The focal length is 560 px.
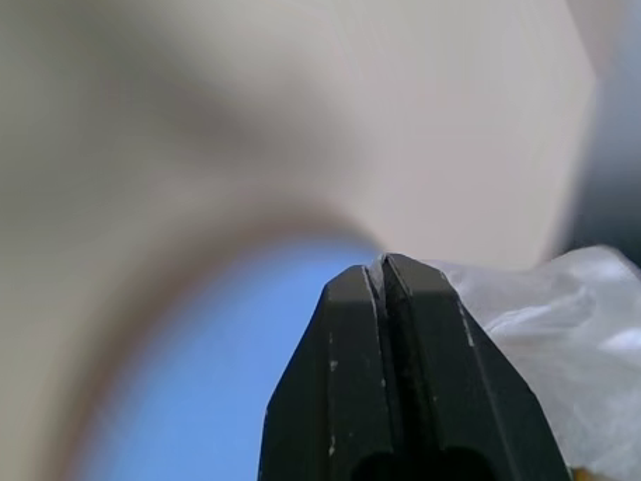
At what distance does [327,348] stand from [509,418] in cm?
2.3

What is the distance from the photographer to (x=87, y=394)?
0.538 feet

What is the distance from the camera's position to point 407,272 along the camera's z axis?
8.4 centimetres

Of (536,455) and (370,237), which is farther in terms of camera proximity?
(370,237)

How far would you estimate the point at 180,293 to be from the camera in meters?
0.19

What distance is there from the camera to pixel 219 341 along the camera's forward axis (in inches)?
7.59

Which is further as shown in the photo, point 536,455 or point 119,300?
point 119,300

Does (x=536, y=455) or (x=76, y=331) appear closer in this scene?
(x=536, y=455)

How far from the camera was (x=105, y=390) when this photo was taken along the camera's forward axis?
6.56 inches

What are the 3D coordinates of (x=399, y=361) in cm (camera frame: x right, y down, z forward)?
(1.0, 1.5, 7.1)

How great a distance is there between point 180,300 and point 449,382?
5.39 inches

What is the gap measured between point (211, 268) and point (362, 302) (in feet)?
0.41

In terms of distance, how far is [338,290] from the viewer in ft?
0.27

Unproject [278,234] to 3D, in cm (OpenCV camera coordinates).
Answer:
(-1.7, -0.2, 22.1)

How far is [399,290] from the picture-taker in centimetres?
7.9

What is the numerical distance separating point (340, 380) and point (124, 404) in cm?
12.6

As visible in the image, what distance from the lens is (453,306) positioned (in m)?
0.07

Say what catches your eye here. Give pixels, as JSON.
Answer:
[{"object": "crumpled white bag", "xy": [586, 349]}, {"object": "blue plate", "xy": [192, 462]}]
